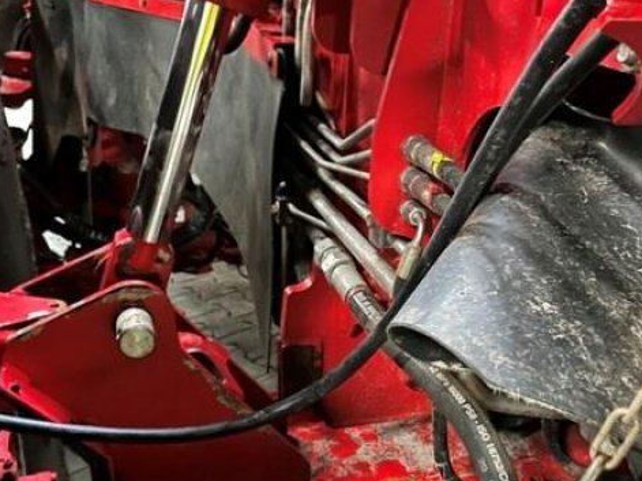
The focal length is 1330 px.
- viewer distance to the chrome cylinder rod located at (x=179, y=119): 145.6 cm
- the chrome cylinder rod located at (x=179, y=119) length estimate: 27.4 cm
